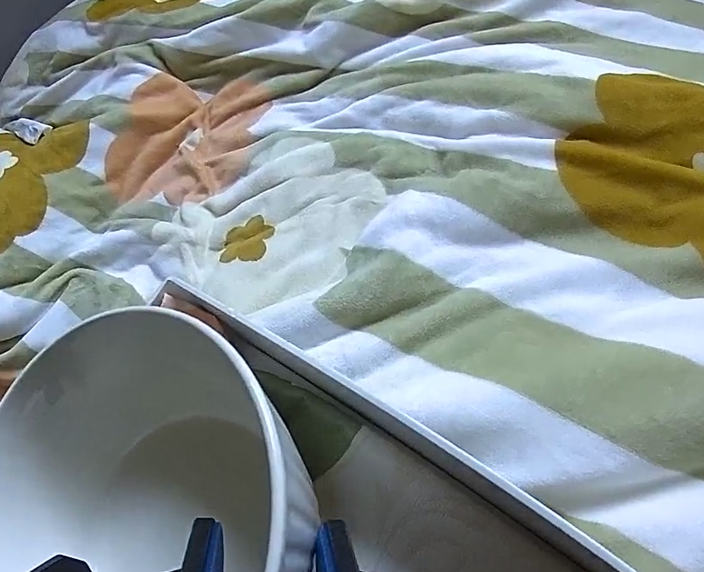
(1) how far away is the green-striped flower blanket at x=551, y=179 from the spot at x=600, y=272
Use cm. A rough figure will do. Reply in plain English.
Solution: As the crow flies, the spot at x=600, y=272 to the green-striped flower blanket at x=551, y=179 is 9 cm.
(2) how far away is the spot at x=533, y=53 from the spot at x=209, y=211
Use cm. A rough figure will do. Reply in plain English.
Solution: As the crow flies, the spot at x=209, y=211 to the spot at x=533, y=53 is 41 cm.
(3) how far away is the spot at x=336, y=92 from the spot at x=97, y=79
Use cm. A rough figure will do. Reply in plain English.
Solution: As the crow flies, the spot at x=97, y=79 to the spot at x=336, y=92 is 40 cm.
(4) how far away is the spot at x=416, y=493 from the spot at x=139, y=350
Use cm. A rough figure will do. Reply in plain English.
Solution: As the crow flies, the spot at x=139, y=350 to the spot at x=416, y=493 is 9 cm.
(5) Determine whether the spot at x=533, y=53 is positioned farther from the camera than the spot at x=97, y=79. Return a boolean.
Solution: False
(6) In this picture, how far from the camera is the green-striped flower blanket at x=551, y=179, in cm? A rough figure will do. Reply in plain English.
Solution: The green-striped flower blanket at x=551, y=179 is at a depth of 40 cm.
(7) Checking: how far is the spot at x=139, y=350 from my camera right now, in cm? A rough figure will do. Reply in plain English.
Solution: The camera sees the spot at x=139, y=350 at a depth of 14 cm.
